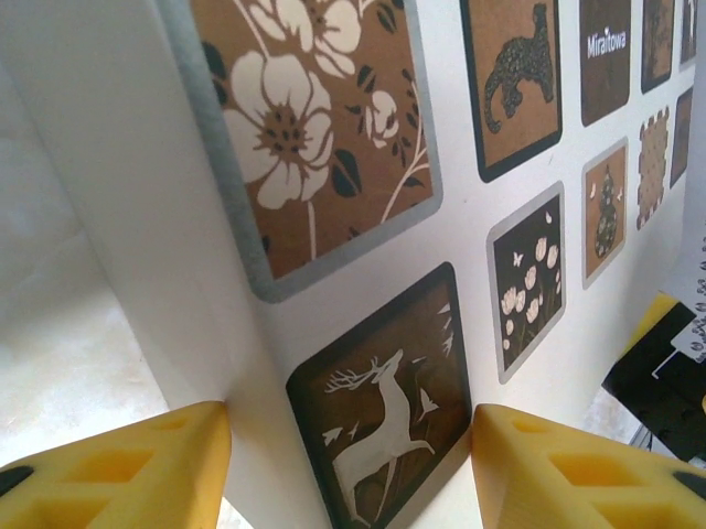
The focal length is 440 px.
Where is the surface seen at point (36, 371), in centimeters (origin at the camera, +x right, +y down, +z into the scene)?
(-7.7, 2.6, 10.8)

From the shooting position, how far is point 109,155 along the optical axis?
0.247 feet

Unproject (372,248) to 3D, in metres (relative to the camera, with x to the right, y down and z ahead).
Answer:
(0.004, -0.003, 0.070)

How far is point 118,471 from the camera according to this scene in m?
0.072

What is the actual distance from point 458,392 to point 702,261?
2.245 feet

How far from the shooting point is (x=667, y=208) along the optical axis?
187 millimetres

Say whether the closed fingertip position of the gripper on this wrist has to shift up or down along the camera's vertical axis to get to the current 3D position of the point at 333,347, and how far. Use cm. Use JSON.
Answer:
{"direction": "up", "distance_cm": 2.2}

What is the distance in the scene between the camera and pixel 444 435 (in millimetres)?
91

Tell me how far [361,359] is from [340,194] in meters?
0.027

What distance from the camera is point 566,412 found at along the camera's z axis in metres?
0.140

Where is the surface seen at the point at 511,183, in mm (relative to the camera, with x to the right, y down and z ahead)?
(36, -18, 94)

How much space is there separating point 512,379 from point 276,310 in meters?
0.073

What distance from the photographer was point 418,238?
3.01 inches

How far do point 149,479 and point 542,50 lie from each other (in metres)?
0.111

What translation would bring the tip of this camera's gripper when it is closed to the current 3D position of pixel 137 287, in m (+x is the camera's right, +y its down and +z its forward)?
(-0.048, -0.030, 0.005)

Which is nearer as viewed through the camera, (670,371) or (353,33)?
(353,33)

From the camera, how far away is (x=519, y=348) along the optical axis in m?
0.108

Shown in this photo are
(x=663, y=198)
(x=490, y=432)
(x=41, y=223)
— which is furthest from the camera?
(x=663, y=198)

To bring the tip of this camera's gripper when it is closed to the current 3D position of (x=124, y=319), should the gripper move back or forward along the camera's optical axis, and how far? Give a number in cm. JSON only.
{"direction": "forward", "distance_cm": 2.7}

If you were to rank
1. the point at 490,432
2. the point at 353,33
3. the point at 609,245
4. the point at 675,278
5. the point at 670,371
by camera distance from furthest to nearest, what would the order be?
the point at 675,278 → the point at 670,371 → the point at 609,245 → the point at 490,432 → the point at 353,33

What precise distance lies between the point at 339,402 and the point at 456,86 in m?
0.059

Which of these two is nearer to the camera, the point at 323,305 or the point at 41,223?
the point at 323,305

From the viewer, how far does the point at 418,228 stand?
76 mm

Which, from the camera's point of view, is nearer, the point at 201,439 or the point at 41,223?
the point at 201,439

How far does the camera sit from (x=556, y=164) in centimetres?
10.7

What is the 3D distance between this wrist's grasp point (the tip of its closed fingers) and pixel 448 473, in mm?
24

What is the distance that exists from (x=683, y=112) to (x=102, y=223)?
218 mm
